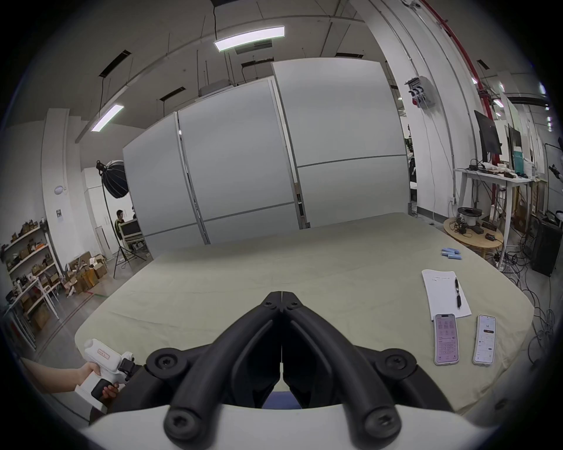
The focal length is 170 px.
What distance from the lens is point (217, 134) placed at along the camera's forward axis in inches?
52.04

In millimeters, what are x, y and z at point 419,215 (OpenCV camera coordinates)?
(2093, -148, 1964)

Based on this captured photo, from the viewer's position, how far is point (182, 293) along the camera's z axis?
0.636m

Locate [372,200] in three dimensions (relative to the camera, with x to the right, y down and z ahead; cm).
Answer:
(88.1, -24.2, 145.0)

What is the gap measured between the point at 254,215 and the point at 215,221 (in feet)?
1.350

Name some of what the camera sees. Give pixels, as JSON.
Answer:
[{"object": "paper", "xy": [441, 292]}]

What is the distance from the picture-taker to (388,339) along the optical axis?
29.5 centimetres

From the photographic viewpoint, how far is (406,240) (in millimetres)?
678

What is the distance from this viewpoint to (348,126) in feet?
4.127

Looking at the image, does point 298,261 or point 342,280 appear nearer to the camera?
point 342,280

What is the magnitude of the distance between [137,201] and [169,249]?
73.6cm

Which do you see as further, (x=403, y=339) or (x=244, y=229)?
(x=244, y=229)

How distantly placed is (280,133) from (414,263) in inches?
53.32

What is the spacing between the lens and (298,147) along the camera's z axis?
133.8cm

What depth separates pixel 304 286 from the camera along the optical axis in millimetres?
572

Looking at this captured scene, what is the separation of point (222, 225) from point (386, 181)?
1.676m

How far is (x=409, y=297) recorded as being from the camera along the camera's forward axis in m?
0.385

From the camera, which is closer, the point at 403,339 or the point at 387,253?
the point at 403,339
